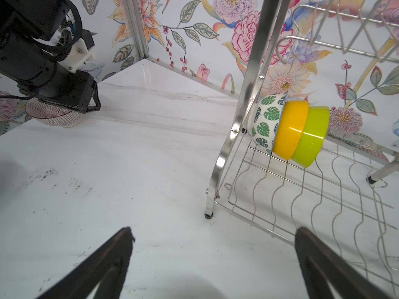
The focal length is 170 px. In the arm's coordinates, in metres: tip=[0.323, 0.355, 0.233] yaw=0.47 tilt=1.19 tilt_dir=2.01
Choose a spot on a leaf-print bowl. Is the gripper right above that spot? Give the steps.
Leaf-print bowl: pixel (265, 122)
Spot straight below the gripper: (199, 276)
Offset right in the image ≈ 0.101 m
Offset up in the image ≈ 0.188 m
Image right, in the arm's axes = (cos(yaw), sin(yaw)) = (cos(0.47), sin(0.47)) = (0.892, 0.453)
Image up, in the arm's axes = (-sin(yaw), cos(yaw)) = (-0.453, 0.892)
Move = offset right × image right + offset up × image up = 0.101 × (0.892, 0.453) + 0.188 × (-0.453, 0.892) = (0.005, 0.213) m
New position = tip + move = (0.323, 0.355) + (0.005, 0.213) = (0.328, 0.568) m
Distance to move = √(0.005² + 0.213²) = 0.213 m
Lined up (within 0.02 m)? 0.213 ≥ 0.02, so no
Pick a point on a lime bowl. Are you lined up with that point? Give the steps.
Lime bowl: pixel (313, 134)
Spot straight below the gripper: (199, 276)
Offset right in the image ≈ 0.174 m
Offset up in the image ≈ 0.162 m
Image right, in the arm's axes = (cos(yaw), sin(yaw)) = (cos(0.47), sin(0.47)) = (0.892, 0.453)
Image up, in the arm's axes = (-sin(yaw), cos(yaw)) = (-0.453, 0.892)
Move = offset right × image right + offset up × image up = 0.174 × (0.892, 0.453) + 0.162 × (-0.453, 0.892) = (0.082, 0.223) m
New position = tip + move = (0.323, 0.355) + (0.082, 0.223) = (0.405, 0.578) m
Distance to move = √(0.082² + 0.223²) = 0.238 m
Lined up (within 0.02 m)? 0.238 ≥ 0.02, so no
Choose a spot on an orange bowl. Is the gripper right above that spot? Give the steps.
Orange bowl: pixel (290, 129)
Spot straight below the gripper: (199, 276)
Offset right in the image ≈ 0.141 m
Offset up in the image ≈ 0.173 m
Image right, in the arm's axes = (cos(yaw), sin(yaw)) = (cos(0.47), sin(0.47)) = (0.892, 0.453)
Image up, in the arm's axes = (-sin(yaw), cos(yaw)) = (-0.453, 0.892)
Move = offset right × image right + offset up × image up = 0.141 × (0.892, 0.453) + 0.173 × (-0.453, 0.892) = (0.047, 0.218) m
New position = tip + move = (0.323, 0.355) + (0.047, 0.218) = (0.370, 0.573) m
Distance to move = √(0.047² + 0.218²) = 0.223 m
Lined up (within 0.02 m)? 0.223 ≥ 0.02, so no
